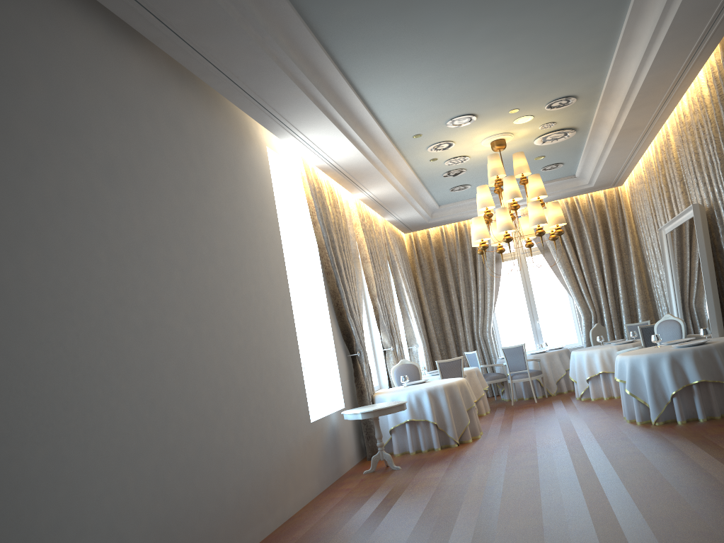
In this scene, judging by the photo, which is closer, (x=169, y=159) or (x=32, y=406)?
(x=32, y=406)

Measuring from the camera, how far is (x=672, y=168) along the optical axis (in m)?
9.86

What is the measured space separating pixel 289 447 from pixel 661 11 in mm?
5609

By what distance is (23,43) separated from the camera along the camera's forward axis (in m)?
3.78

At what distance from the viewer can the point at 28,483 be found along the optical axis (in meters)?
3.16

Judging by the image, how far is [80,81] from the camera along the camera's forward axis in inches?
167

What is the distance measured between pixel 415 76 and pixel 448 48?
61 cm

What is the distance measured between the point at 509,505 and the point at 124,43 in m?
4.79

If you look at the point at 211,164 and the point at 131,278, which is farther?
the point at 211,164

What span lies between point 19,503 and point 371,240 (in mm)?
8715

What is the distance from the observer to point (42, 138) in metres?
3.76

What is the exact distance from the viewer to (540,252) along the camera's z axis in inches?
572

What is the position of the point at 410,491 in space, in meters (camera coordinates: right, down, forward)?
(0.48, 2.19, 6.25)

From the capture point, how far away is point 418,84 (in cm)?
718

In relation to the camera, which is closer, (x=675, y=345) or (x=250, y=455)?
(x=250, y=455)

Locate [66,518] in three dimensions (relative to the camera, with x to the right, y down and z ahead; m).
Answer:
(-1.58, 1.32, 3.34)

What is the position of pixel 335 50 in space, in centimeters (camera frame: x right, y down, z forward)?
(-26, -213, 605)

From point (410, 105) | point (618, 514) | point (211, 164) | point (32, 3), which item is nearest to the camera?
point (32, 3)

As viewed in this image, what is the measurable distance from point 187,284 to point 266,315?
59.8 inches

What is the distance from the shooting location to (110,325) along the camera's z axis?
4.03m

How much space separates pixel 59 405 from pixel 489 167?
732cm

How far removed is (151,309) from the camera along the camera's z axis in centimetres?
451

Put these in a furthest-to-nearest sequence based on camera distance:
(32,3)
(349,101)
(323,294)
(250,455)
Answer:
1. (323,294)
2. (349,101)
3. (250,455)
4. (32,3)
